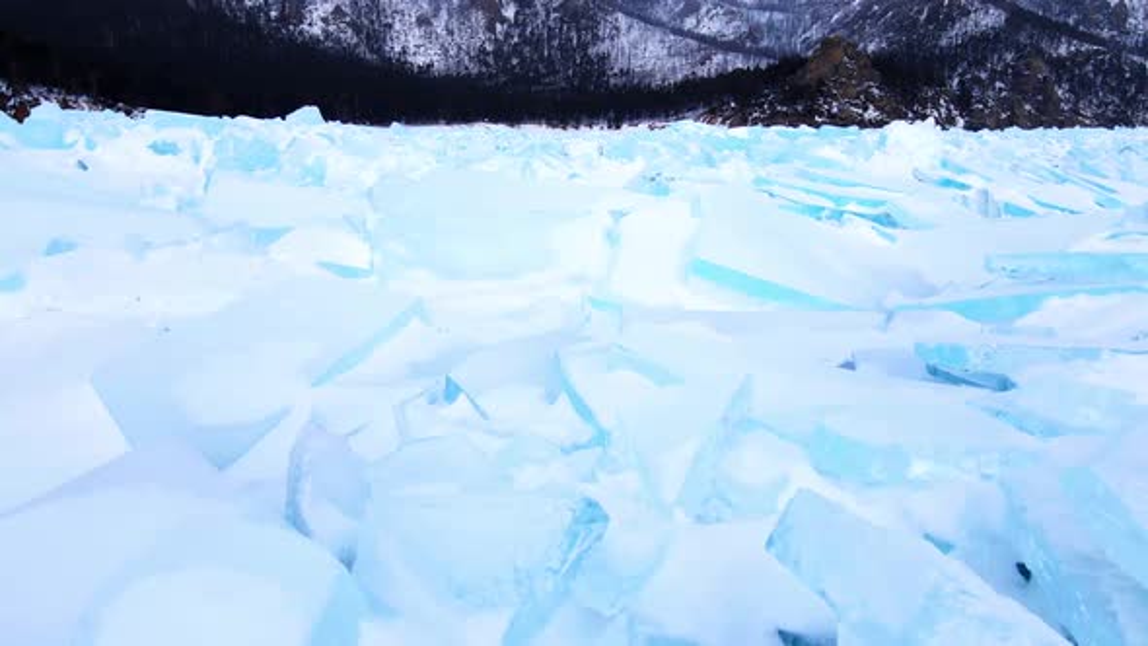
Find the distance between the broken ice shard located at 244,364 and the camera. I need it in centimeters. Approximately 286 cm.
